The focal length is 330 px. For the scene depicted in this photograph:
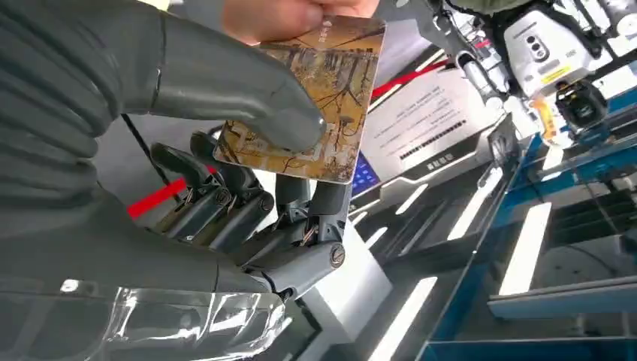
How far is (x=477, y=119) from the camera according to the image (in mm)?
5741

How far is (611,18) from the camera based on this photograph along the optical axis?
161.3 cm

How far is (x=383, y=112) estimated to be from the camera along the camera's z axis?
6.429m

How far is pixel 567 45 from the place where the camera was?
155.0cm

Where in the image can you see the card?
(315, 98)
